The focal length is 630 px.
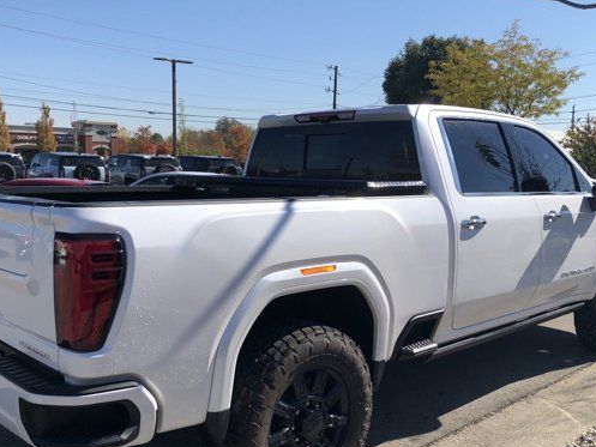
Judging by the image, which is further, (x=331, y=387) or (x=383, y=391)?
(x=383, y=391)

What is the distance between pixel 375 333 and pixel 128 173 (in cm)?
2254

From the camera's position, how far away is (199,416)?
2.45 metres

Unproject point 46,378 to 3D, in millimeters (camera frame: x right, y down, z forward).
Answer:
(-931, 572, 2290)

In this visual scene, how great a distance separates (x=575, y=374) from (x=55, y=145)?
7409cm

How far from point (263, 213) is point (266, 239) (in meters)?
0.11

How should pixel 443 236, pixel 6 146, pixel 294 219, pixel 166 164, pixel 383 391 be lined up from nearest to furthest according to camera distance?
pixel 294 219 < pixel 443 236 < pixel 383 391 < pixel 166 164 < pixel 6 146

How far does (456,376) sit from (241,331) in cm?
293

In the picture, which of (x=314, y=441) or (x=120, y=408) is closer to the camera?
(x=120, y=408)

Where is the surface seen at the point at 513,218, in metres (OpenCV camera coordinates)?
(1.36, -0.03, 3.99)

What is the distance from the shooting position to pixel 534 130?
4.68 m

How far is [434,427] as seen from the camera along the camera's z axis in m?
3.99

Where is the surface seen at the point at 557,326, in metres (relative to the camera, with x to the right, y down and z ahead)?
(2.72, 1.08, 6.64)

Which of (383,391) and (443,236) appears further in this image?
(383,391)

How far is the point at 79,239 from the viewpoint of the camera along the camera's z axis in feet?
7.06

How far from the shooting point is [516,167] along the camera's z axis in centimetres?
433

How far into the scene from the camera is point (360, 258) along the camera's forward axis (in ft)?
9.80

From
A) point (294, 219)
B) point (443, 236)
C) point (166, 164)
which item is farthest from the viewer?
point (166, 164)

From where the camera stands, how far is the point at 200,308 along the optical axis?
7.84 ft

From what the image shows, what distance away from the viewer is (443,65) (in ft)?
107

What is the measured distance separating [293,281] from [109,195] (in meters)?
2.03

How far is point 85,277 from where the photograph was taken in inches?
85.1

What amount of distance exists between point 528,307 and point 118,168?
73.0 feet
